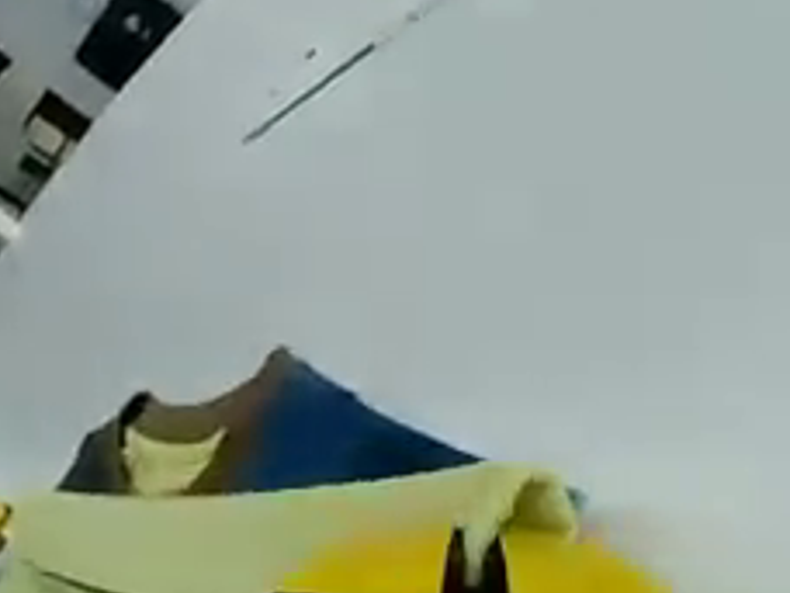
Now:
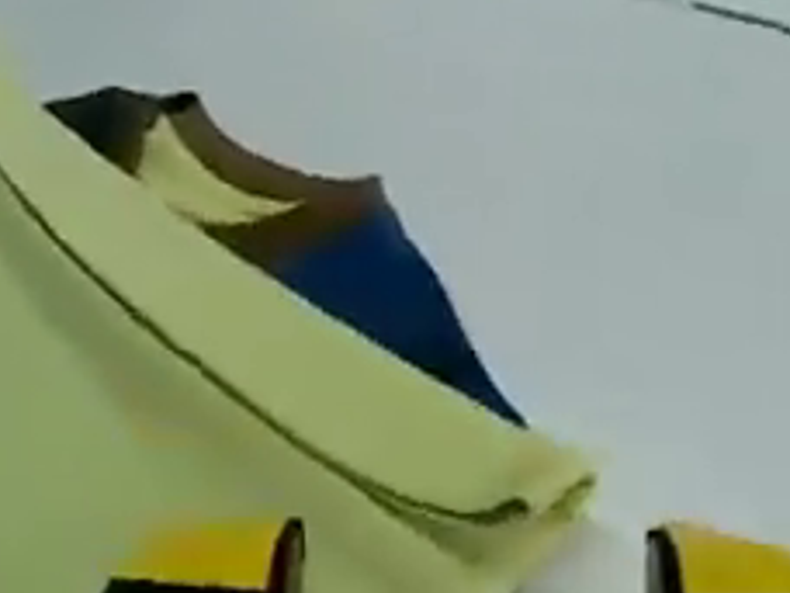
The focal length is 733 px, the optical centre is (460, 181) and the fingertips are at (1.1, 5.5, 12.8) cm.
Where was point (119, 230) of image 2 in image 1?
[135, 546]
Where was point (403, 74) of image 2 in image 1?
[275, 244]
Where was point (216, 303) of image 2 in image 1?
[215, 548]
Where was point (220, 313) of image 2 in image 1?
[220, 555]
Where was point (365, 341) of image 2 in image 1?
[324, 489]
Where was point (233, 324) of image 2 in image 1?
[231, 556]
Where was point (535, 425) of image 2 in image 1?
[485, 458]
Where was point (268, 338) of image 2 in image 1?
[259, 546]
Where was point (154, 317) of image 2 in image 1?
out of view
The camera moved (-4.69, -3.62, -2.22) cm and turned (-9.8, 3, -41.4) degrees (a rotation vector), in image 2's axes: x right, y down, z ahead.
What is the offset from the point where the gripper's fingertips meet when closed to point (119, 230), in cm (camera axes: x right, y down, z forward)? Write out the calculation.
Same point in image 1: (135, 546)
Lens distortion: too large to triangulate
Depth by eye ≈ 23.5 cm
Right of the camera ≈ -11.9 cm
Down from the camera ≈ 1.7 cm
From the fingertips = (right, down, depth) − fingertips = (-11.9, 1.7, 23.5) − (1.1, 5.5, 12.8) = (-13.0, -3.8, 10.7) cm
Between the fingers? no
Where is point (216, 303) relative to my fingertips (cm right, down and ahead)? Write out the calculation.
Same point in image 1: (215, 548)
Lens distortion: too large to triangulate
Depth by eye ≈ 20.5 cm
Right of the camera ≈ -7.2 cm
Down from the camera ≈ 3.6 cm
From the fingertips = (right, down, depth) − fingertips = (-7.2, 3.6, 20.5) − (1.1, 5.5, 12.8) = (-8.3, -1.9, 7.7) cm
Between the fingers? no
